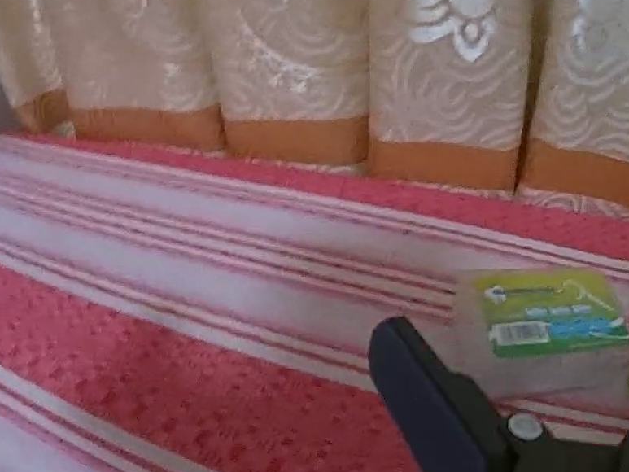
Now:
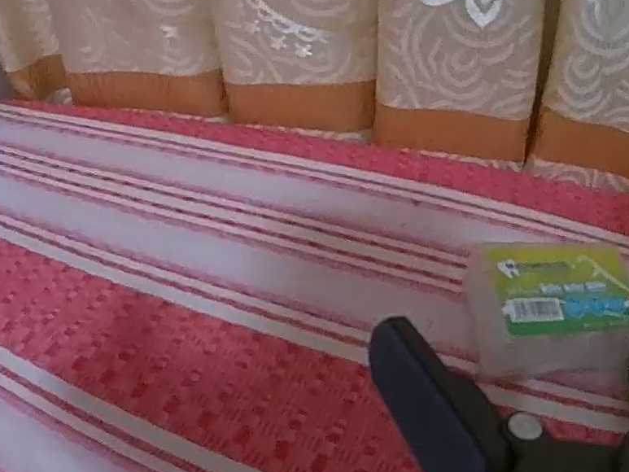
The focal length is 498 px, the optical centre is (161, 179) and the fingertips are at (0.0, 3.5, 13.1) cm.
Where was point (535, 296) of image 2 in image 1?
[520, 320]
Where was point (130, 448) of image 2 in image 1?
[130, 465]
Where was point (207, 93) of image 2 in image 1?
[205, 128]
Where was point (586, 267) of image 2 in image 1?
[572, 290]
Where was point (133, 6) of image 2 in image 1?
[134, 43]
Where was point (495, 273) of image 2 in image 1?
[483, 299]
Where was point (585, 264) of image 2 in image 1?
[571, 287]
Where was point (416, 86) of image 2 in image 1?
[407, 120]
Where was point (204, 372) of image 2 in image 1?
[201, 394]
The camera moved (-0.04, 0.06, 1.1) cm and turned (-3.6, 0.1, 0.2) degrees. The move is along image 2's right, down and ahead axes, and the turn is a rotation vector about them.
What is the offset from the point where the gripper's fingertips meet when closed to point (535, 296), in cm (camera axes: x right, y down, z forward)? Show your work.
In image 1: (520, 320)
Lens distortion: too large to triangulate
Depth ≈ 13.9 cm
Right of the camera ≈ 13.5 cm
Down from the camera ≈ 4.2 cm
Offset = (right, down, depth) - fingertips = (13.5, 4.2, 13.9) - (0.0, 3.5, 13.1) = (13.5, 0.7, 0.8) cm
Between the fingers? no
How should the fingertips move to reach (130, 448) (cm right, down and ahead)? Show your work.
In image 1: (130, 465)
Lens distortion: too large to triangulate
Depth ≈ 15.2 cm
Right of the camera ≈ -1.1 cm
Down from the camera ≈ 9.2 cm
Offset = (right, down, depth) - fingertips = (-1.1, 9.2, 15.2) - (0.0, 3.5, 13.1) = (-1.1, 5.7, 2.1) cm
Between the fingers? no
